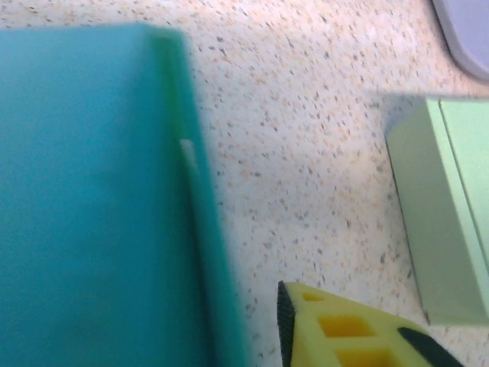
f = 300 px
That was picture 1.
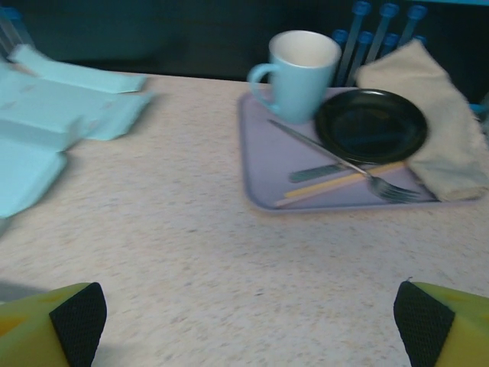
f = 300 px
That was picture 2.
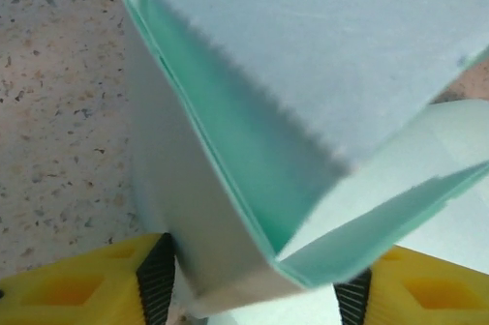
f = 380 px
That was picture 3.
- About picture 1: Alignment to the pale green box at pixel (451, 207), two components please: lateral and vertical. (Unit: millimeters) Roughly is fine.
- Move the gripper 89 millimeters right and 6 millimeters up.
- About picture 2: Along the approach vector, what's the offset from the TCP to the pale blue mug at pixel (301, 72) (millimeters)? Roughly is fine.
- 309 millimeters more.
